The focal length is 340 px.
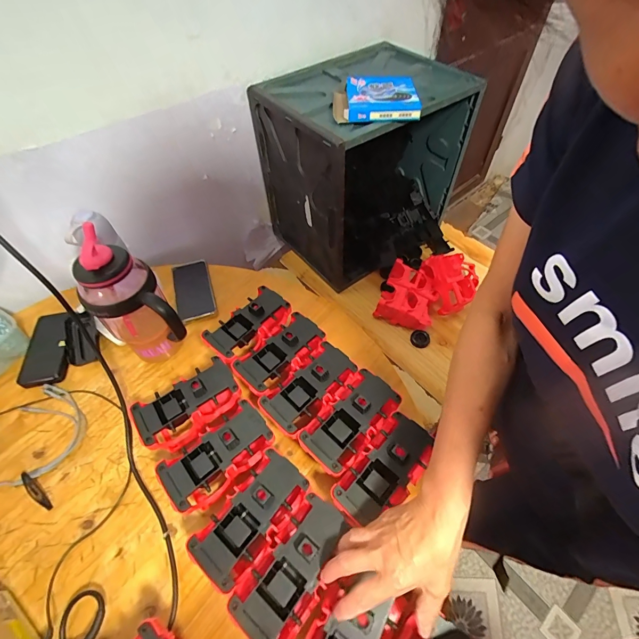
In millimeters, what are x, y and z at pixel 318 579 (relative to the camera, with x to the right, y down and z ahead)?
(-1, 296, 390)

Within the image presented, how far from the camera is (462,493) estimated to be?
33.8 centimetres

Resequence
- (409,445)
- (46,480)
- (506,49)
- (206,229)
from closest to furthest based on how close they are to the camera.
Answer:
(409,445) < (46,480) < (206,229) < (506,49)

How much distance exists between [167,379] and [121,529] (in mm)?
237

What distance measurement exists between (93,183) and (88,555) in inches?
26.79

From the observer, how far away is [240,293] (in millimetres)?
764

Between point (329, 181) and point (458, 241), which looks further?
point (458, 241)

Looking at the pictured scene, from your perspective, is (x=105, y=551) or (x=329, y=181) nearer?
(x=105, y=551)

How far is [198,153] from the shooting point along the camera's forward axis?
81.4 centimetres

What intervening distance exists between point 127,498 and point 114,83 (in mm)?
733

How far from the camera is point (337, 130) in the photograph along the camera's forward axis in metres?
0.653

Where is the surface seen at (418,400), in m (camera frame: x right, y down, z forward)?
(0.229, 0.187, 0.791)

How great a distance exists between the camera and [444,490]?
0.345m

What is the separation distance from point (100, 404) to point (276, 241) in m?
0.717

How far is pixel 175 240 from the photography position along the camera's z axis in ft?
2.938

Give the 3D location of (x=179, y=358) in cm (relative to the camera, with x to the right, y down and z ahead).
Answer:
(-27.0, 7.6, 66.2)

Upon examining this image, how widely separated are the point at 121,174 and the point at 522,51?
1855mm

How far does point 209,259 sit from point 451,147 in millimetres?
739

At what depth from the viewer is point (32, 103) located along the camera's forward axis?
0.675 meters

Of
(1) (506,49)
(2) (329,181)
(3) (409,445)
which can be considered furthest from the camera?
(1) (506,49)

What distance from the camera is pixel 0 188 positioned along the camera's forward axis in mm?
599

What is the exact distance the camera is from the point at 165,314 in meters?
0.530

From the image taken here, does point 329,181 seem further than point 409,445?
Yes
